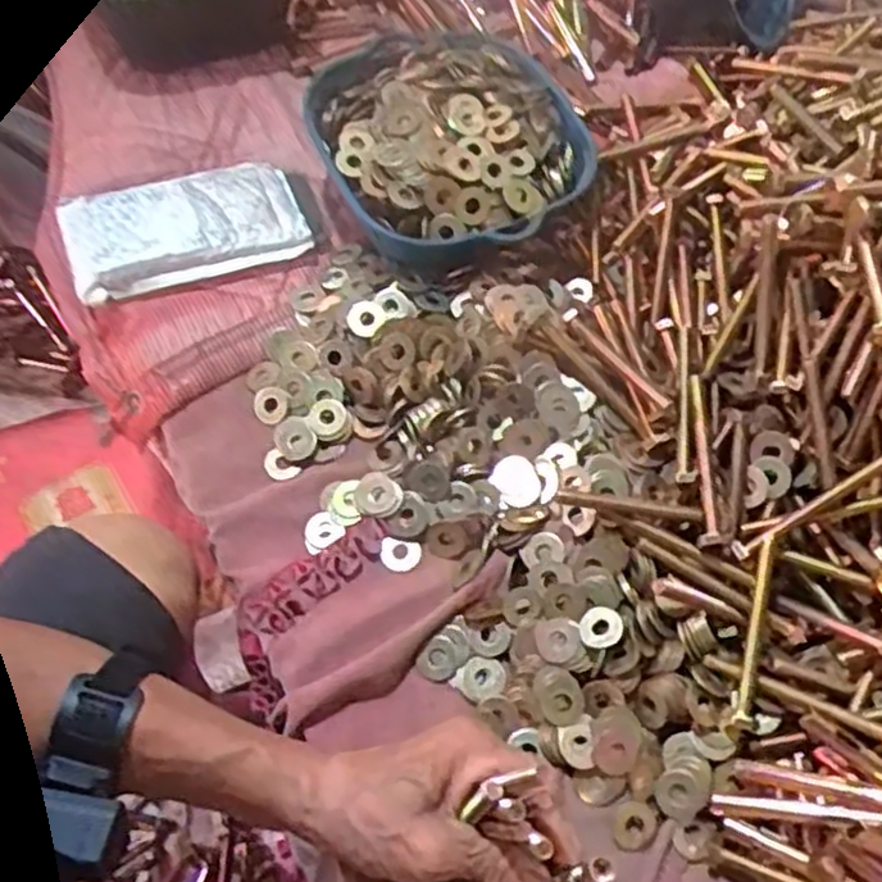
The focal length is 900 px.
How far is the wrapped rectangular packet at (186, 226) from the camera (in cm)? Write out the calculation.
Edge pixels: (66, 257), (316, 205)
True size ≈ 18.0 cm
Apparent size = √((316 − 66)² + (257 − 205)²) = 255 px
Depth = focal length × true size / apparent size = 900 × 18.0 / 255 = 63.5 cm
